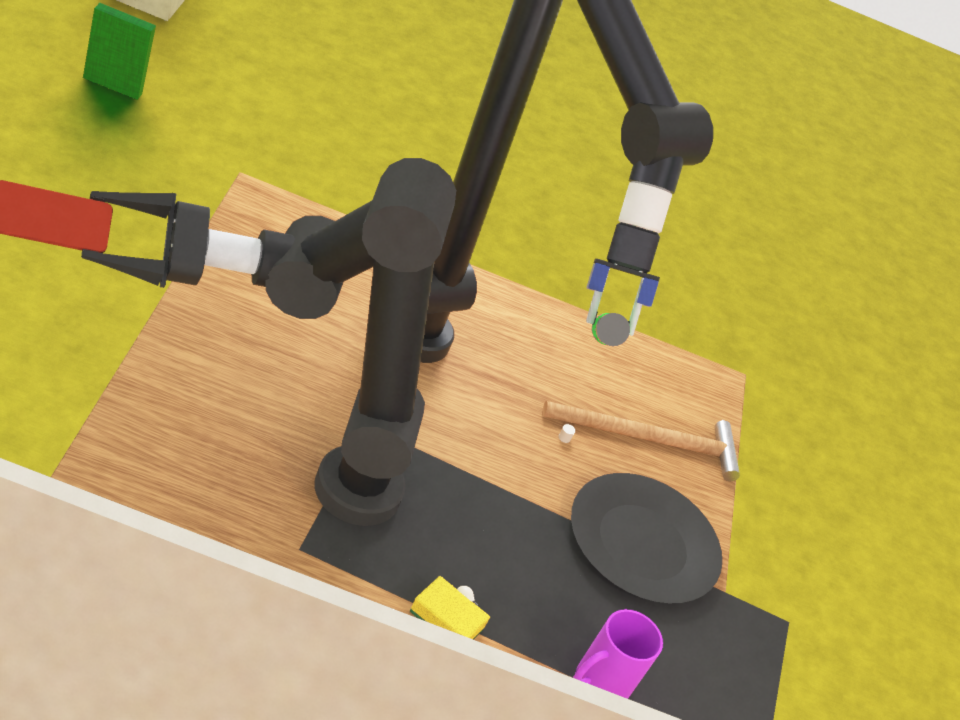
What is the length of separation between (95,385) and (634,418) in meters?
1.477

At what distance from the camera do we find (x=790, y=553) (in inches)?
143.62

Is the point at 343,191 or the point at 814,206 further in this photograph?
the point at 814,206

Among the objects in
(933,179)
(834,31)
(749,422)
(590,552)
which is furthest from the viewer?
(834,31)

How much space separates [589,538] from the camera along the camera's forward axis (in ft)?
6.920

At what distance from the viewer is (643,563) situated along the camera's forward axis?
2120mm

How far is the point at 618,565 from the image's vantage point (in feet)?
6.887

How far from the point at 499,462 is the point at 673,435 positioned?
0.312 metres

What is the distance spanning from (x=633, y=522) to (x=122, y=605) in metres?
0.956

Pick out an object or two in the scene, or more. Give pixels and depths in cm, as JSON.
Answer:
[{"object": "hammer", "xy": [655, 434], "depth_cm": 230.4}, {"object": "mug", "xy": [615, 664], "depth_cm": 186.1}]

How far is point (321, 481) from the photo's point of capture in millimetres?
1994

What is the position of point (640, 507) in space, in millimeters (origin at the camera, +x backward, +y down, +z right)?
(-2200, 224, 244)

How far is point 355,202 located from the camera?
409.1 cm

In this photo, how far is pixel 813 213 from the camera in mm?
4853

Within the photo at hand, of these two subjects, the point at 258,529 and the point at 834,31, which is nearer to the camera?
the point at 258,529

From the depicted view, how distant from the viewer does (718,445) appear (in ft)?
7.642

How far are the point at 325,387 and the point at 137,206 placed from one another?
456 millimetres

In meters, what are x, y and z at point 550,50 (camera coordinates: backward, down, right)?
(-5.059, -1.082, 0.247)
